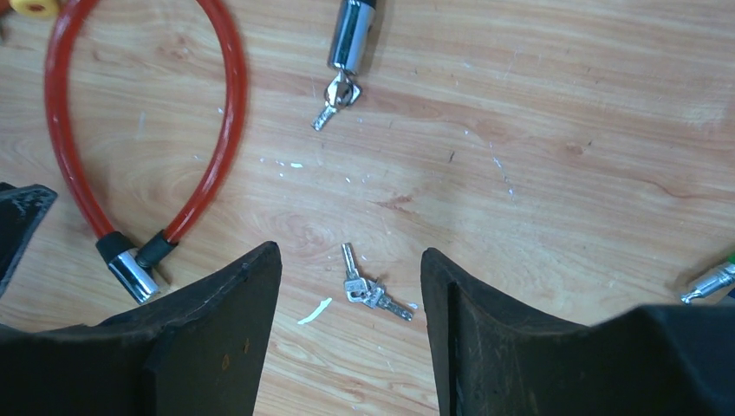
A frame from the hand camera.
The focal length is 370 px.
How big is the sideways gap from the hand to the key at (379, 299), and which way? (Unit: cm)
right 1.6 centimeters
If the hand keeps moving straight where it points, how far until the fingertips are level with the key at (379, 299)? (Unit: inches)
about 1.3 inches
